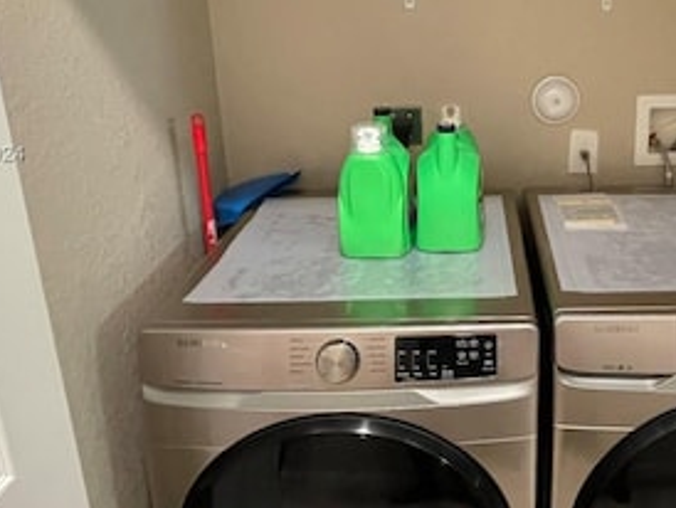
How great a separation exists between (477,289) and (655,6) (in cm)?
98

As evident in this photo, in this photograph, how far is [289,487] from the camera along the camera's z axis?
1378 millimetres

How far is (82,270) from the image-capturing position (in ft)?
4.50

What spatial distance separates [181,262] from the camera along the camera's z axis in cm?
177

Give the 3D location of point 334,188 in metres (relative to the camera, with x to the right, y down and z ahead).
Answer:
(0.00, -0.19, 2.00)

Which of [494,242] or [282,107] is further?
[282,107]

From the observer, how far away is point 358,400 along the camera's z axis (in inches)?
50.0

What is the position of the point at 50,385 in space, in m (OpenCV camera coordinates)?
(-0.32, 0.15, 0.96)

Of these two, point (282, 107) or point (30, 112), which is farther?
point (282, 107)

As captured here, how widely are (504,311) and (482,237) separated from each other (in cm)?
32

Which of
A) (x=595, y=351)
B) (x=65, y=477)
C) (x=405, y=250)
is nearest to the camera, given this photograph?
(x=65, y=477)

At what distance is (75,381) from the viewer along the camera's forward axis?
137 centimetres

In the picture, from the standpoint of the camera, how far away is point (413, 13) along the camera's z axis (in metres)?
1.78

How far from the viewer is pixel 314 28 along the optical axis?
185 cm

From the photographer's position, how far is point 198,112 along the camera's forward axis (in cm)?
184

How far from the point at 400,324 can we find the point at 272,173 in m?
0.91

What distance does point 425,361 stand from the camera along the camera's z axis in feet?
4.04

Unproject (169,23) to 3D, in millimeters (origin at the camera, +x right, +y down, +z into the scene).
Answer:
(-370, -528, 1645)

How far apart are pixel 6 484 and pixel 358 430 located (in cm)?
54

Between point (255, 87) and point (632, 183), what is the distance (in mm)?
1091

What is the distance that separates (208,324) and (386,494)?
1.46ft

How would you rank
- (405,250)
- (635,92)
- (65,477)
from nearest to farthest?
1. (65,477)
2. (405,250)
3. (635,92)

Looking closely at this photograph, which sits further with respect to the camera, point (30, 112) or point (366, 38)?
point (366, 38)
